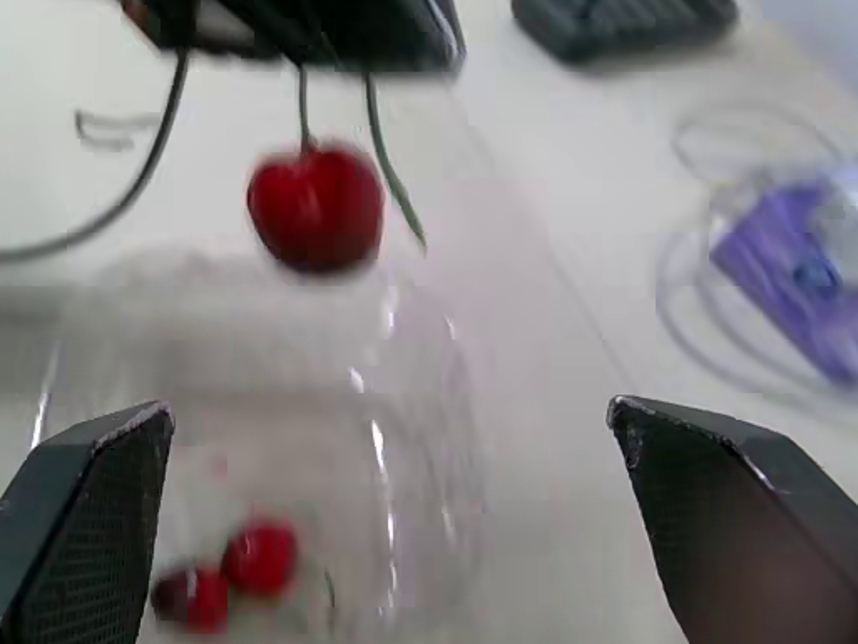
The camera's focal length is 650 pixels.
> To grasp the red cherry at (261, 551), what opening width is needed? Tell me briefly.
About 3.0 centimeters.
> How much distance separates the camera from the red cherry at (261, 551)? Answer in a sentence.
The depth is 26.2 centimeters.
